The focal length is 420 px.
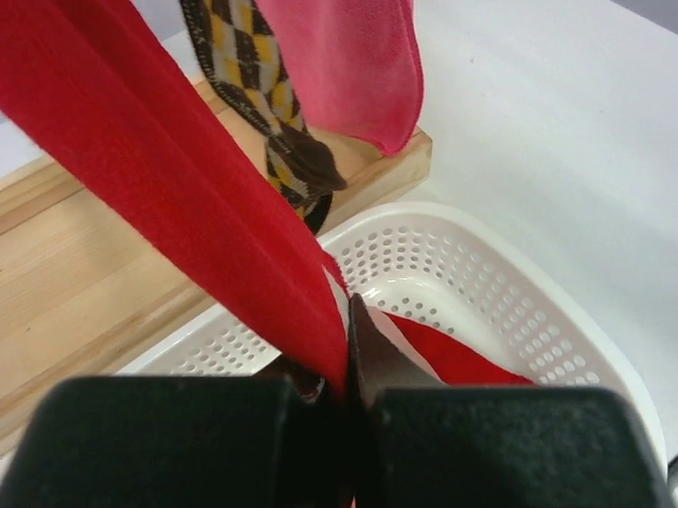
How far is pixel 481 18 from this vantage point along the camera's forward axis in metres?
0.518

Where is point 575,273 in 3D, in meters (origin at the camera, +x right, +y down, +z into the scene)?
(0.198, 0.015, 0.353)

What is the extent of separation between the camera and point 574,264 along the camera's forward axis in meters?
0.357

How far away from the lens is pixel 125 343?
1.042 feet

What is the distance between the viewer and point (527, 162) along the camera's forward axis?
410 millimetres

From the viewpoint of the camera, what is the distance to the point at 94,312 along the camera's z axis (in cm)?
37.9

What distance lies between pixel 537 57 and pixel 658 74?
0.125 metres

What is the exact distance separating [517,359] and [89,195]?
451 mm

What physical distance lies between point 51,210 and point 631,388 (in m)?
0.534

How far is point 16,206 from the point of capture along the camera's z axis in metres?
0.419

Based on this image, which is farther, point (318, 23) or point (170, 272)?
point (170, 272)

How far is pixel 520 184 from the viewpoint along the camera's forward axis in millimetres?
400

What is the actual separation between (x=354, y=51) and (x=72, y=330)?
13.42 inches

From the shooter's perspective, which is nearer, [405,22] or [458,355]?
[405,22]

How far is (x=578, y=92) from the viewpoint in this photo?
0.444m

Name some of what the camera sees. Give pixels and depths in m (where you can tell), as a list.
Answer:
- red sock (180,180)
- white basket (510,286): 0.284 m

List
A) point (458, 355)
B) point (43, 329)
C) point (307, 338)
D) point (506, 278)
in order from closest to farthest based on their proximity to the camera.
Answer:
point (307, 338) → point (506, 278) → point (458, 355) → point (43, 329)

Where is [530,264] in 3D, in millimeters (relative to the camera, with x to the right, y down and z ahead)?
(121, 5, 269)
